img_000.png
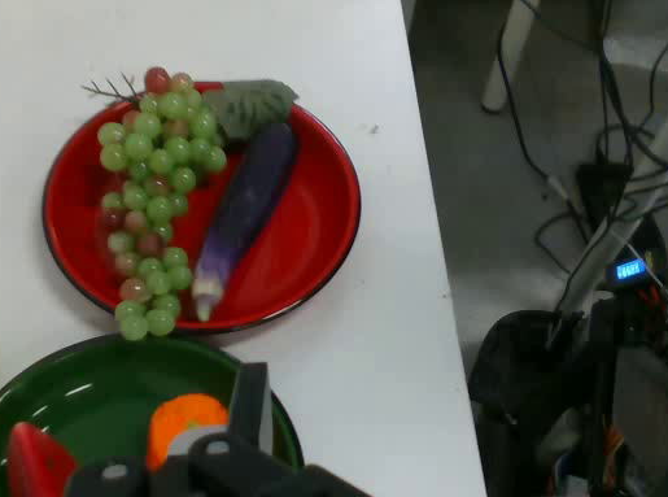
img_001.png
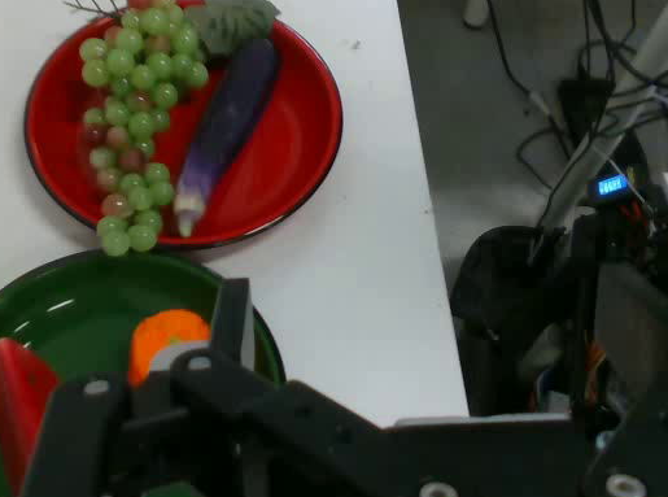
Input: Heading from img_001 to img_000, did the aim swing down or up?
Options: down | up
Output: up
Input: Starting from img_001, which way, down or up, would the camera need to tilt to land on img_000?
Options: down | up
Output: up
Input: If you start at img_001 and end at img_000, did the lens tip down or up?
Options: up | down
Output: up
